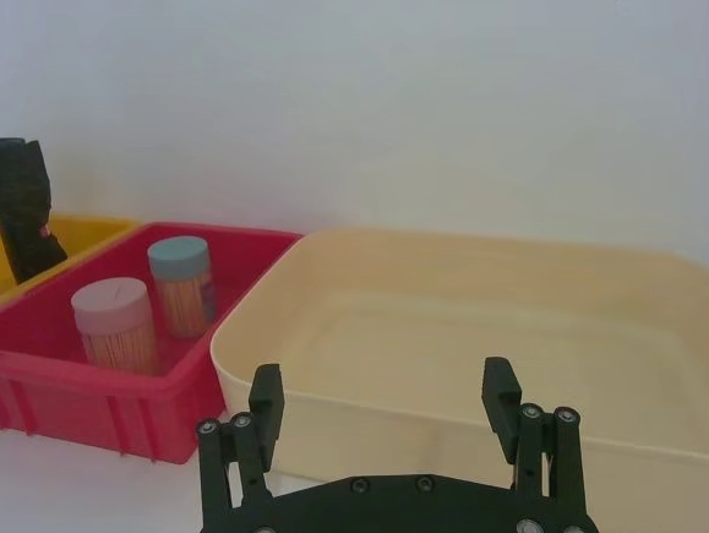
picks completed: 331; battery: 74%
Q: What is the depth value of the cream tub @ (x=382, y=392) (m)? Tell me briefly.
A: Roughly 0.346 m.
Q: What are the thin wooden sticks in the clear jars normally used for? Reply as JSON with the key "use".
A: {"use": "cleaning between teeth or picking up small bites of food"}
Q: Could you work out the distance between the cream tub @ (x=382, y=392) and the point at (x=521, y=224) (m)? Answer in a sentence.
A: It comes to 0.180 m.
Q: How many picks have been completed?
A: 331 picks
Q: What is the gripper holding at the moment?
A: Nothing
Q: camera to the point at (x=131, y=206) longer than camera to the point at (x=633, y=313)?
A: Yes.
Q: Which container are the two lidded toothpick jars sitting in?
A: The red bin
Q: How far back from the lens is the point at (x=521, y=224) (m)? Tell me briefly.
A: Estimated at 0.400 m.
